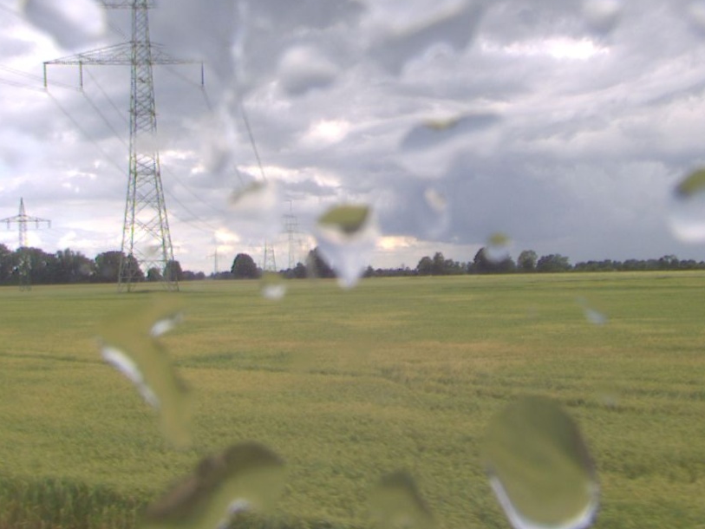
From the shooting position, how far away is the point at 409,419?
13950mm

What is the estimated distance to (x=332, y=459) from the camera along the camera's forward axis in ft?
36.5

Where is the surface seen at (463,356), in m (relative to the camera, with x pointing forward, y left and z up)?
(27.48, -3.62, -2.88)

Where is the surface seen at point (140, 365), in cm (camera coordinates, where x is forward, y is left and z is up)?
(2593, 648, -298)

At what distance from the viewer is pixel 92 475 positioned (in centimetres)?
938

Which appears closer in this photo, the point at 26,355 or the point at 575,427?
the point at 575,427

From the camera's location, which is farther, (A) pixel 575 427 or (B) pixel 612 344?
(B) pixel 612 344

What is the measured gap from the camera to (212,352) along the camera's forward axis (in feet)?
97.2

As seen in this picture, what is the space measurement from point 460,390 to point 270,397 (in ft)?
13.4

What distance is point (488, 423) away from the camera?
13681 mm

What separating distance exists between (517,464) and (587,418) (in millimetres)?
3772

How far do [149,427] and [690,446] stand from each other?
8271 mm

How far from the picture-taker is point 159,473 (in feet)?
32.1

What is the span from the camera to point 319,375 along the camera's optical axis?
21.1 metres

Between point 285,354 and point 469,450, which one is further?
point 285,354

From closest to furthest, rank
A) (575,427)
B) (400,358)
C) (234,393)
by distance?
(575,427) → (234,393) → (400,358)

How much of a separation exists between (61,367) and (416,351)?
11.5 metres

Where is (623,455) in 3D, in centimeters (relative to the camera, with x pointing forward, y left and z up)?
(1084, -350, -238)

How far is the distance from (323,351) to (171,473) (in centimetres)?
1962

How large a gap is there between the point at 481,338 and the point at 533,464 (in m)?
23.2

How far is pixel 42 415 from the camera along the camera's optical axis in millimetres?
15094

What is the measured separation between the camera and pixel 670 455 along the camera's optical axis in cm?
1075

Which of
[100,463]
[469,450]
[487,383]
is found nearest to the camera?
[100,463]
